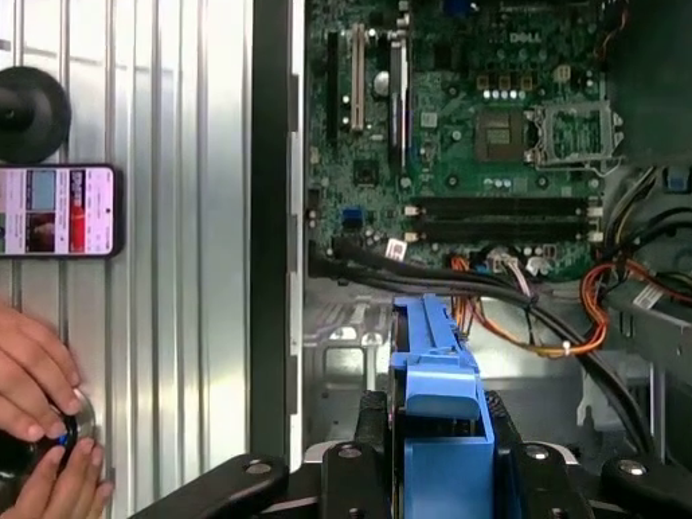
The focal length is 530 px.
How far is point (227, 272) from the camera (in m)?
0.453
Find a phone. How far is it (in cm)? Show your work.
Pixel: (47, 211)
Edges: (49, 164), (49, 256)
Size in the image = 256 - 164 = 92 px
Actual size ≈ 7.6 cm
Distance from the camera = focal length × actual size / size in the image = 530 × 7.6 / 92 = 43.8 cm
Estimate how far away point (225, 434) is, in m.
0.449
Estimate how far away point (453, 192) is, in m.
0.440
